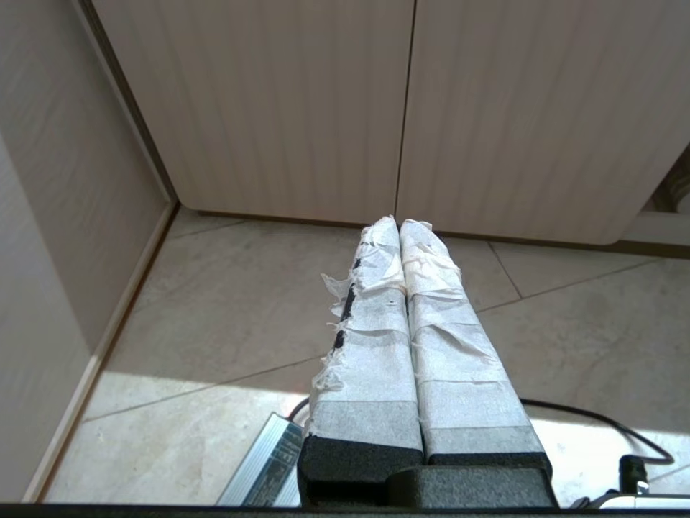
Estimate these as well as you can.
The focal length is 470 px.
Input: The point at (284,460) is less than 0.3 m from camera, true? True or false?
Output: False.
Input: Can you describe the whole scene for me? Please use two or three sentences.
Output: Two gripper fingers wrapped in worn, pale tape point toward a pair of closed, light-coloured cabinet doors. Below is a beige tiled floor, partly in bright sunlight and partly in shadow. A silvery ridged object and a dark cable are visible near the gripper.
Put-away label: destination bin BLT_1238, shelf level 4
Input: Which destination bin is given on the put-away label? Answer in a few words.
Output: Bin BLT_1238
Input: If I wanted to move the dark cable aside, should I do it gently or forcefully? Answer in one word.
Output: Gently
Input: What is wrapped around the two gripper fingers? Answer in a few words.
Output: Pale, frayed tape
